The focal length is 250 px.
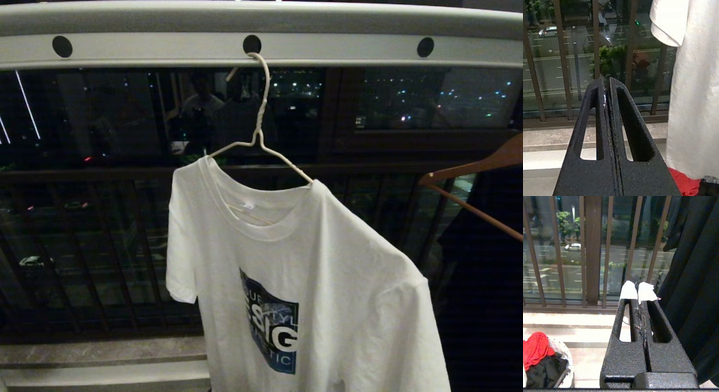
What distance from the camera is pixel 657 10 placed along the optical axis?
42.6cm

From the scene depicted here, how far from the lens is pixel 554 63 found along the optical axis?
3.256ft

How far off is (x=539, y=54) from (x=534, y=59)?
0.105 feet

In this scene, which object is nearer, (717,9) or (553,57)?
(717,9)

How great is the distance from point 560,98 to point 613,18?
17.03 inches

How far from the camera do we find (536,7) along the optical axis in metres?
0.834

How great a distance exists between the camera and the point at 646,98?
1178 mm

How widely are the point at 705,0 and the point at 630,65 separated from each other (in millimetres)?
627

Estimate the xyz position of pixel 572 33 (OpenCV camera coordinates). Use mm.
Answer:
(-184, -245, 919)

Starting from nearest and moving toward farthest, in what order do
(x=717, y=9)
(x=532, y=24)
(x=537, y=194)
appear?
(x=717, y=9) < (x=532, y=24) < (x=537, y=194)

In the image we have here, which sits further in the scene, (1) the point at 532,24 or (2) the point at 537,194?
(2) the point at 537,194

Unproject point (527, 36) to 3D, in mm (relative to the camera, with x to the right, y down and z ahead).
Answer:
(-352, -230, 893)

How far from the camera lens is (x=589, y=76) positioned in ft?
3.448

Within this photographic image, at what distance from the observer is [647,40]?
98.2 centimetres

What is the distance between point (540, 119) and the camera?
1134mm

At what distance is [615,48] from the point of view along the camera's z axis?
98.9 centimetres

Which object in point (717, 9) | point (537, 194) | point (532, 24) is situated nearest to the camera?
point (717, 9)

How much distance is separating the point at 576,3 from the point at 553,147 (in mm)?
628

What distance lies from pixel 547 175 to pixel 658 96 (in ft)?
2.262

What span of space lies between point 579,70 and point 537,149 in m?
0.413

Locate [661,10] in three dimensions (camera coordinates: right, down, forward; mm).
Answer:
(64, -145, 424)

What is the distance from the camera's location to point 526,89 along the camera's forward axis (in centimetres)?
105.2

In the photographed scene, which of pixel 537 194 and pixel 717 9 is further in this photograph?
pixel 537 194
